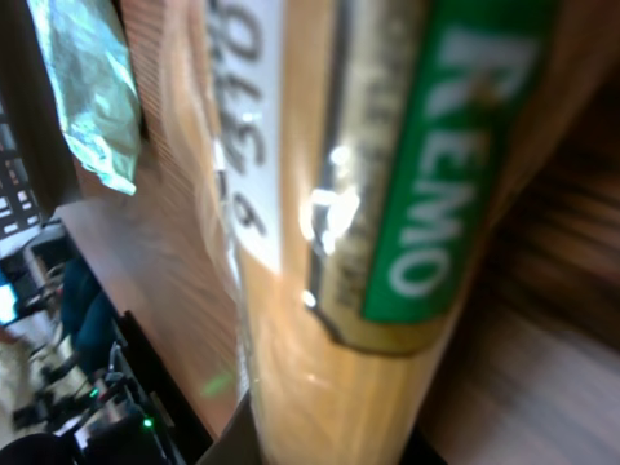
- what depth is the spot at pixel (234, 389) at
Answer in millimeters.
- ~275mm
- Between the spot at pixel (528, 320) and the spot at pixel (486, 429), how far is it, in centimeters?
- ~3.9cm
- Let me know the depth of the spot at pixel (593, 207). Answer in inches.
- ~2.9in
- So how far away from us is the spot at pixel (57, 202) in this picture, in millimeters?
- ~483mm
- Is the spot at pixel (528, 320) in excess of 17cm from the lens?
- no
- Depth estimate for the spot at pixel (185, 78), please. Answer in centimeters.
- ~14.7cm
